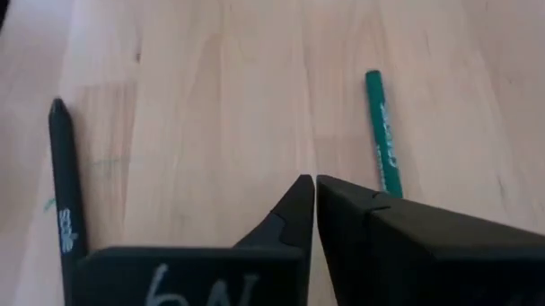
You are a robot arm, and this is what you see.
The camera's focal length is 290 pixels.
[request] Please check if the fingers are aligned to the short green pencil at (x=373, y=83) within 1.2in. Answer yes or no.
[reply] No.
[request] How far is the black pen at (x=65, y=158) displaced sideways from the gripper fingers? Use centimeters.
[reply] left: 12.3
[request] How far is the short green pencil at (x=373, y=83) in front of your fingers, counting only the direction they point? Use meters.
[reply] 0.060
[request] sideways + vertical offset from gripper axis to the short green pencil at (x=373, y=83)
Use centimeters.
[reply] right: 3.6; up: 3.2
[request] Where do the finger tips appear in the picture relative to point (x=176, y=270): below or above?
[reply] Above.
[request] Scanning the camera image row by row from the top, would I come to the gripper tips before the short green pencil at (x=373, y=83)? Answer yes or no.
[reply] No.
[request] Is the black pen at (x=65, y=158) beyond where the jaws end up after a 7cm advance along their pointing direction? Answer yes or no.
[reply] No.
